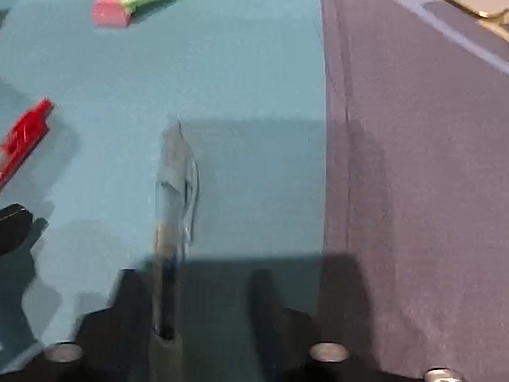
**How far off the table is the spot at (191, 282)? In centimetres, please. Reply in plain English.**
It's 0.0 cm up.

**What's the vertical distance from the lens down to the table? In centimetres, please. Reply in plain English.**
The camera is at 14.4 cm.

